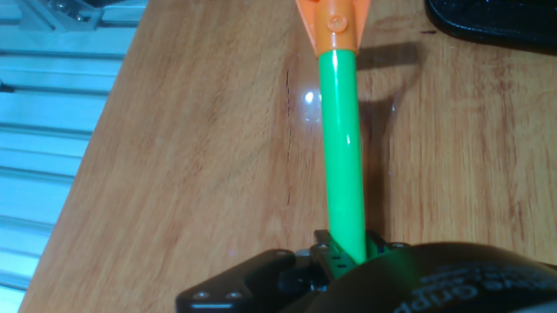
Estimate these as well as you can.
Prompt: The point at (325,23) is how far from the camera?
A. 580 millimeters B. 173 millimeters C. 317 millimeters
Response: B

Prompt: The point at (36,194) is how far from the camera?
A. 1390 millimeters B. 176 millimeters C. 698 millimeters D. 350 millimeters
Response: D

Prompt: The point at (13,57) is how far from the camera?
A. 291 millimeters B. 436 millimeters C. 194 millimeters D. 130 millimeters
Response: B

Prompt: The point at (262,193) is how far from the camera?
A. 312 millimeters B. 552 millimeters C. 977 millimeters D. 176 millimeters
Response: A

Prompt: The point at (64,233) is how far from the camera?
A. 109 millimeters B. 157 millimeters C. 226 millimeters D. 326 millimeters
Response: D

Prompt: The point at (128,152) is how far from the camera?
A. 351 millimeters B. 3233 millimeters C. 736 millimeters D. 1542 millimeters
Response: A

